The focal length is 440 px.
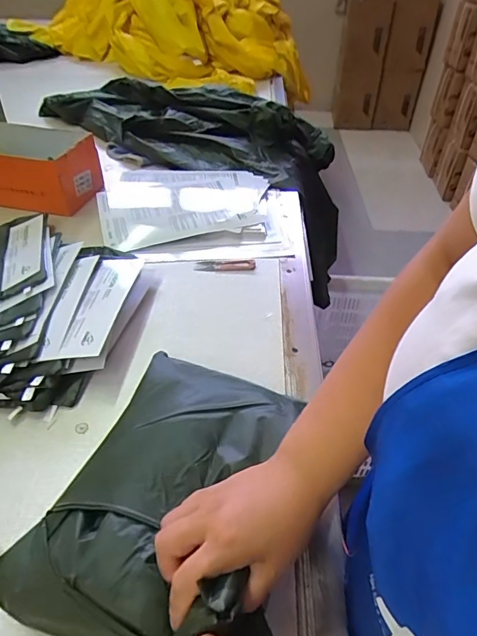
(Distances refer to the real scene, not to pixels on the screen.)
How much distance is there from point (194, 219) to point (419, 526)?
713mm

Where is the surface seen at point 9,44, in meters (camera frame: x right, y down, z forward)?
(-0.813, -0.972, 1.547)

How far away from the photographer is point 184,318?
0.661 m

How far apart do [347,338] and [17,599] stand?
140.2cm

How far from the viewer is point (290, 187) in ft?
3.351

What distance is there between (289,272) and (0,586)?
57.0 cm

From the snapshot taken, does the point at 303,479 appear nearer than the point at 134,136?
Yes

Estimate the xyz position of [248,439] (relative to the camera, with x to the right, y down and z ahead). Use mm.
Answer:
(10, 117, 421)

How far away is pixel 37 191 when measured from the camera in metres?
0.829

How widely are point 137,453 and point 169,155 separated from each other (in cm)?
83.5

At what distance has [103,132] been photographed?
1134 mm

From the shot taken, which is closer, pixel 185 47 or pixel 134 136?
pixel 134 136

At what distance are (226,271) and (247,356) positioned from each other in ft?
0.647

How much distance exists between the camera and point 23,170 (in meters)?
0.804

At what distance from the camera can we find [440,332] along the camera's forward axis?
0.206 meters

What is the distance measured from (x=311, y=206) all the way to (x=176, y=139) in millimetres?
419

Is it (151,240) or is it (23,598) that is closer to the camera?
(23,598)

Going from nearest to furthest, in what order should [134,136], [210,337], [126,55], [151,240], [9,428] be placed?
[9,428]
[210,337]
[151,240]
[134,136]
[126,55]

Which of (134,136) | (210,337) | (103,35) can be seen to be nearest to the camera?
(210,337)

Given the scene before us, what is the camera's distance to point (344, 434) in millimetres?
332

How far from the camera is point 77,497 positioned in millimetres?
387

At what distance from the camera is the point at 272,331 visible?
2.101 feet

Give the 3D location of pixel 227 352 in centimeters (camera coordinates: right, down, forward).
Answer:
(-1.5, 4.8, 61.3)
